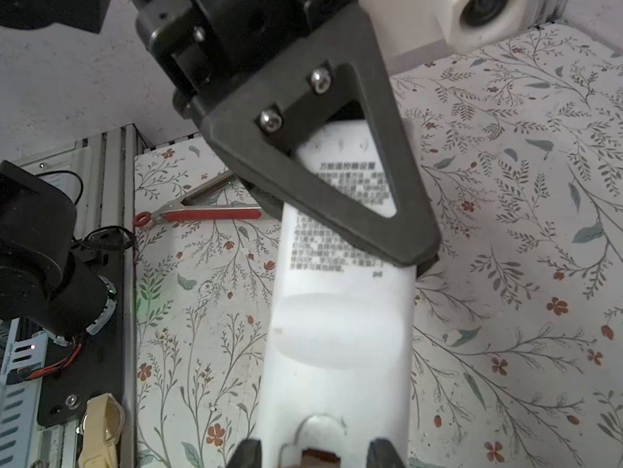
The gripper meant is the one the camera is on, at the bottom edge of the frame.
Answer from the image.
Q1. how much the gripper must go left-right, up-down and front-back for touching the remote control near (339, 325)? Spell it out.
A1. Nine millimetres to the right, then seventeen millimetres up, then thirty millimetres forward

